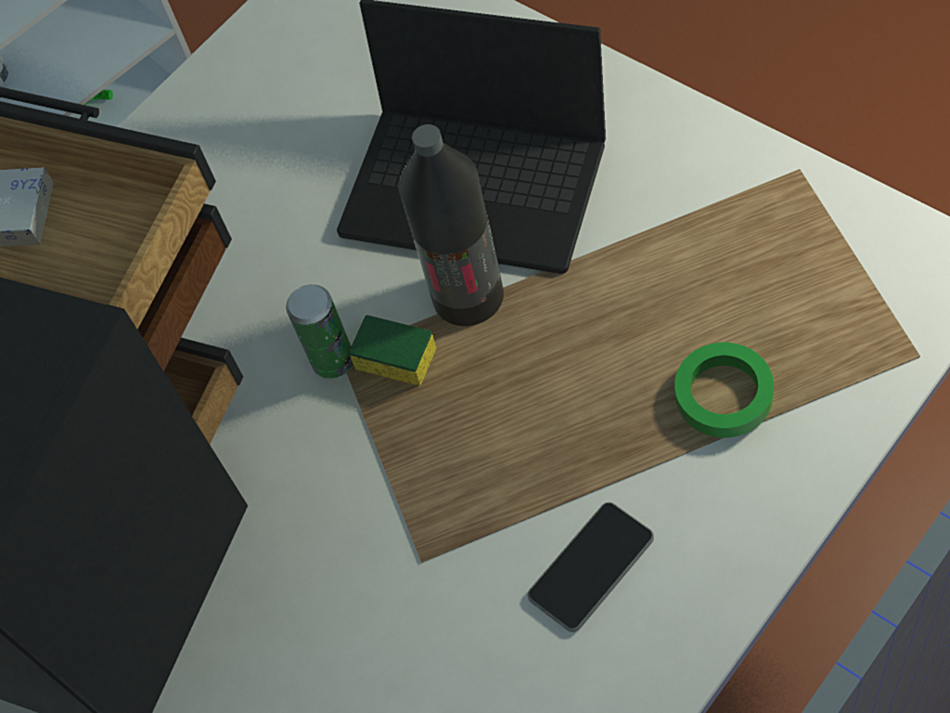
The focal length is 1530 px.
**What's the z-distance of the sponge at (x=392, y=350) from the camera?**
It's roughly 1.79 metres from the lens.

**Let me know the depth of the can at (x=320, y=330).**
The can at (x=320, y=330) sits about 1.74 metres away.

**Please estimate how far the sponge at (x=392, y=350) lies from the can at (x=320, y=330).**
Around 0.10 metres.

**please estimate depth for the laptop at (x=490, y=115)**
It's roughly 1.96 metres from the lens.

